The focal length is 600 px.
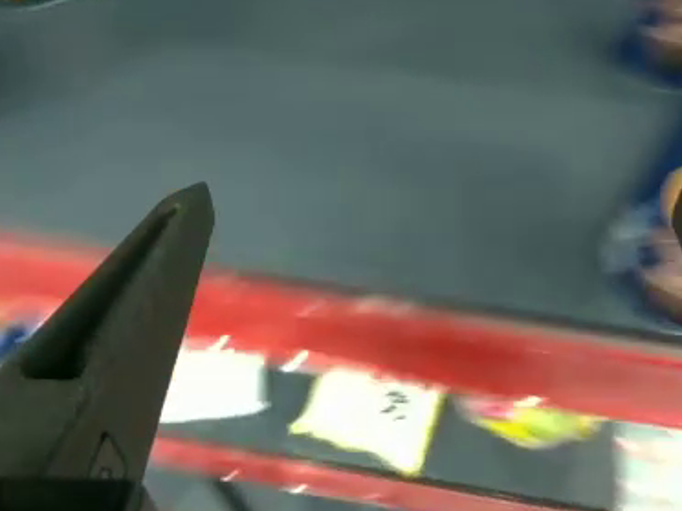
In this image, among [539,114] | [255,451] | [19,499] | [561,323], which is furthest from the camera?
[255,451]

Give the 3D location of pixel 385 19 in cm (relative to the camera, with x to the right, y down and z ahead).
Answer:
(2.7, -14.2, 35.3)

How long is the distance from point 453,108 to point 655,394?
16.9 cm

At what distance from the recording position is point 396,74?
0.327m

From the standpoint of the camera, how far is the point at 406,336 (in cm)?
26.1

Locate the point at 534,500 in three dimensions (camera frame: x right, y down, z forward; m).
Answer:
(0.195, 0.247, 0.601)

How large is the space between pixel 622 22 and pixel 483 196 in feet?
0.533

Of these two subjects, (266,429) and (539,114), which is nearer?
(539,114)

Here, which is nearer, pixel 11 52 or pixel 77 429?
pixel 77 429

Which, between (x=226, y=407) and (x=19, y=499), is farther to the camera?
(x=226, y=407)

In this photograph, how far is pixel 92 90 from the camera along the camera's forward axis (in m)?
0.329

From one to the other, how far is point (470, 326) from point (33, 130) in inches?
9.33

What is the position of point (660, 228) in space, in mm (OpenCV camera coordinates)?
(116, -10, 210)

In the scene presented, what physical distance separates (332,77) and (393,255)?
11.9 cm

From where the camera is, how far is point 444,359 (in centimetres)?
26.5

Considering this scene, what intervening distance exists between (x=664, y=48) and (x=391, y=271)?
18.8 cm

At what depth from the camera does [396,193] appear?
284 millimetres

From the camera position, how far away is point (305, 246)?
27.0 cm

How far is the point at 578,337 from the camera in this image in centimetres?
24.7

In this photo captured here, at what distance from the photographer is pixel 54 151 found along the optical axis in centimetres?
30.7

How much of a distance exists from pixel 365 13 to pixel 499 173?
0.461 ft

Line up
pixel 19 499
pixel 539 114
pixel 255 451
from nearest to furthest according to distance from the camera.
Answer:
pixel 19 499
pixel 539 114
pixel 255 451

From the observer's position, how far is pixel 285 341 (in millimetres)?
275
